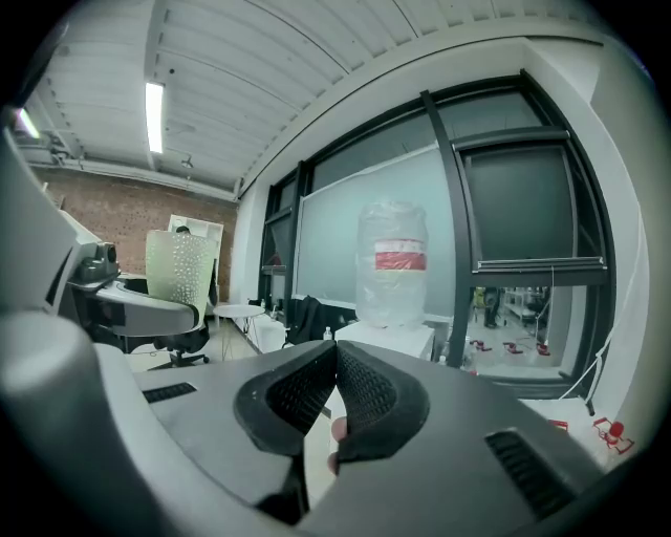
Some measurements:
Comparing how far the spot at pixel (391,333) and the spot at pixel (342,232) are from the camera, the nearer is the spot at pixel (391,333).
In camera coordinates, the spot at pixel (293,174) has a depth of 2.14 meters.
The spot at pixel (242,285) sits 2.19 meters from the camera.
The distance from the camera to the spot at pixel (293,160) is 1.90 meters.
